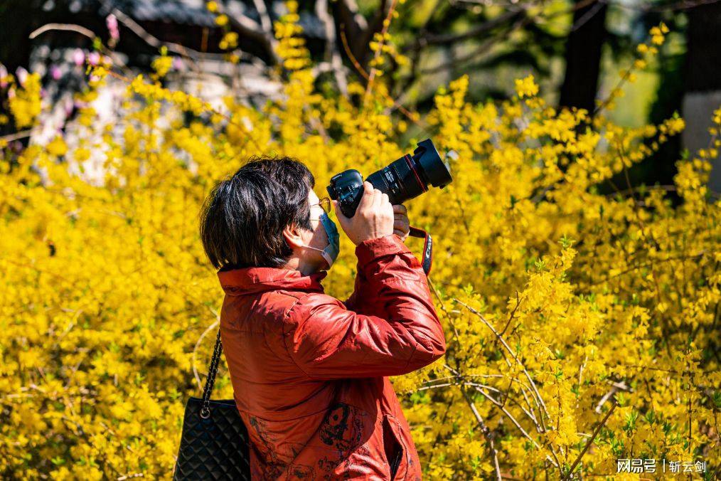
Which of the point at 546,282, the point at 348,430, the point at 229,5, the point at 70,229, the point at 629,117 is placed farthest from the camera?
the point at 629,117

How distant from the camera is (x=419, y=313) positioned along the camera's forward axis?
3.22 metres

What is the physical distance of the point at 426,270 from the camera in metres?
3.66

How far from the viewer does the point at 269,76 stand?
12500 mm

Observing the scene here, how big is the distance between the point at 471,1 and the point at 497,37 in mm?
1056

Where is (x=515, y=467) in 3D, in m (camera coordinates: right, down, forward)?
(0.49, 0.71, 4.86)

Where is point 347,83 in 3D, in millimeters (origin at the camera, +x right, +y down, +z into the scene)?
(-123, -1463, 14414)

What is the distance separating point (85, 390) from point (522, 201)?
79.4 inches

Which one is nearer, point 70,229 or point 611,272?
point 611,272

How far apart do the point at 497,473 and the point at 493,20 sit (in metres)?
9.71

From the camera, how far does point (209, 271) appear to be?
6.63 metres

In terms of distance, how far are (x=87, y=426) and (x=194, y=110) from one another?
157 centimetres

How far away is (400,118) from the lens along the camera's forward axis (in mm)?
15180

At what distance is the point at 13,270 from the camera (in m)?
7.23

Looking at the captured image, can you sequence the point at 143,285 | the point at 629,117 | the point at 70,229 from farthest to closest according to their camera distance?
1. the point at 629,117
2. the point at 70,229
3. the point at 143,285

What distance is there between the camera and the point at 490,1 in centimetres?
1259

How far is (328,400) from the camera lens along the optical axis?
131 inches

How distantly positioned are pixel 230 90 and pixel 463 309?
27.4 feet

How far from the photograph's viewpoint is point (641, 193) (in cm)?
780

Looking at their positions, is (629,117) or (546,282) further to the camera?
(629,117)

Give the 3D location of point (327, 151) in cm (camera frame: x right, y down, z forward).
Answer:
(-17, -46, 792)

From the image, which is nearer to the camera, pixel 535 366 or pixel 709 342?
pixel 535 366

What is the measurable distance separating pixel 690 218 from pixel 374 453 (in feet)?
13.2
